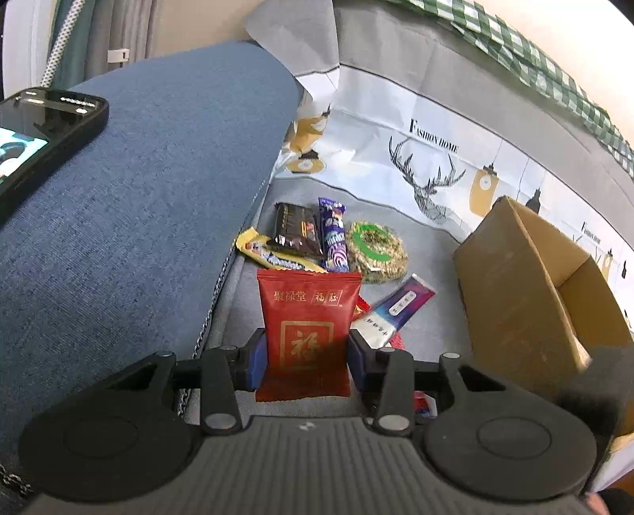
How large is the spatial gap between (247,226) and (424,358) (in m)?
0.239

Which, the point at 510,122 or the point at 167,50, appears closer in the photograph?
the point at 510,122

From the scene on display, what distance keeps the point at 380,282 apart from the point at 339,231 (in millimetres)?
74

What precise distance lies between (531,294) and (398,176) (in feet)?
1.184

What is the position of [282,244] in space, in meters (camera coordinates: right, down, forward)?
(-0.025, -0.020, 0.275)

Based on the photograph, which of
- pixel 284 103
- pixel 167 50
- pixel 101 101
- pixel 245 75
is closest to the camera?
pixel 101 101

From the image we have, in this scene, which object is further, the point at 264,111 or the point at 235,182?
the point at 264,111

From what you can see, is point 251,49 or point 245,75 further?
point 251,49

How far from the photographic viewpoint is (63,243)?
0.245 feet

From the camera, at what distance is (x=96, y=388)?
2.44 inches

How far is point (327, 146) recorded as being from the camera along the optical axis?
512 mm

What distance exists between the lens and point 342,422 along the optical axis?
0.201 ft

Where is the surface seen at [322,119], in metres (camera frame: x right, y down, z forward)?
(0.023, -0.244, 0.449)

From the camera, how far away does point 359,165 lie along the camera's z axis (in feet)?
1.711

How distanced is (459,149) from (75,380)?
66.3cm

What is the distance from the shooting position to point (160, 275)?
4.48 inches

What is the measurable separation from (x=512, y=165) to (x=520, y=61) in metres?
0.246

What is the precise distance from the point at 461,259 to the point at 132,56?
86.8 cm

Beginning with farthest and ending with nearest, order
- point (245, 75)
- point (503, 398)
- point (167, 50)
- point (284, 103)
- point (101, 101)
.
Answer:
point (167, 50) > point (284, 103) > point (245, 75) > point (101, 101) > point (503, 398)

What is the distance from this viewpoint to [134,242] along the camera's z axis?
0.102 m

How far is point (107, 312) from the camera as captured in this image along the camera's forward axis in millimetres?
84

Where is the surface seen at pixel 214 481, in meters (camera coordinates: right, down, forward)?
(-0.018, 0.040, 0.042)

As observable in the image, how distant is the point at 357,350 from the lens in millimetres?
117
